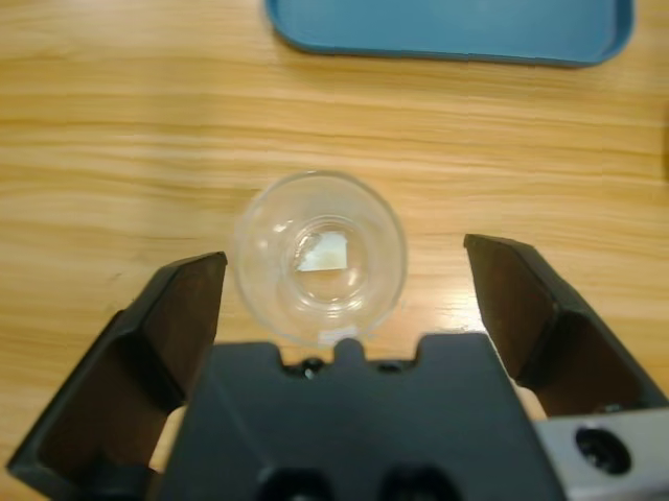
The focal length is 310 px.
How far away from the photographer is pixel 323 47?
0.195m

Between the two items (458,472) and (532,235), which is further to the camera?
(532,235)

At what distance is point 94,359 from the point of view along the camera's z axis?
6.4cm

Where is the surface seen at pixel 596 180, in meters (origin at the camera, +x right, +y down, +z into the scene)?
(0.168, -0.060, 0.202)

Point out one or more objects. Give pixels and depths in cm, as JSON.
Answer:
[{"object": "tray", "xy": [450, 29], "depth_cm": 19.9}, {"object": "tumbler", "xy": [319, 258], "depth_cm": 20.6}]

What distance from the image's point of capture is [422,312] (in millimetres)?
207

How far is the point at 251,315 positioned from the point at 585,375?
0.182 metres

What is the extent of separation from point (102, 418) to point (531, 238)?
23.0cm

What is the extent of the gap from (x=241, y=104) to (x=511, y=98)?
177 millimetres

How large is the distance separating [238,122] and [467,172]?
15.5 cm

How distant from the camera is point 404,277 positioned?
207mm

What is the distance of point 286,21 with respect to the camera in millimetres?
201

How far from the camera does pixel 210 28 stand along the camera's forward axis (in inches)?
8.03

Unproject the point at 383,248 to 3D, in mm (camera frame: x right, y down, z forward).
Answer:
(28, -14, 206)

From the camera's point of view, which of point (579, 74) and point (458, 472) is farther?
point (579, 74)

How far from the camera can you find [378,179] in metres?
0.205

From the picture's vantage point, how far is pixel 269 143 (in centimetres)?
20.6
